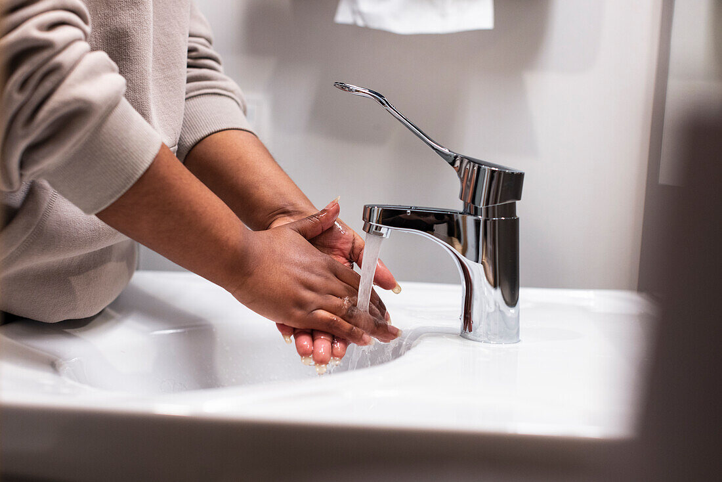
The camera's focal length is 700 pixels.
the faucet lever handle near <467, 167> span across = 37 millimeters
point-to-point distance the faucet lever handle near <467, 167>–the chrome faucet near <467, 234> = 59 millimeters
depth at the chrome faucet near <467, 234> = 617 millimeters
the chrome faucet near <467, 234> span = 260 millimeters
the faucet lever handle near <467, 167> longest dimension = 185 millimeters
the faucet lever handle near <467, 167> distance from lens = 606 millimeters
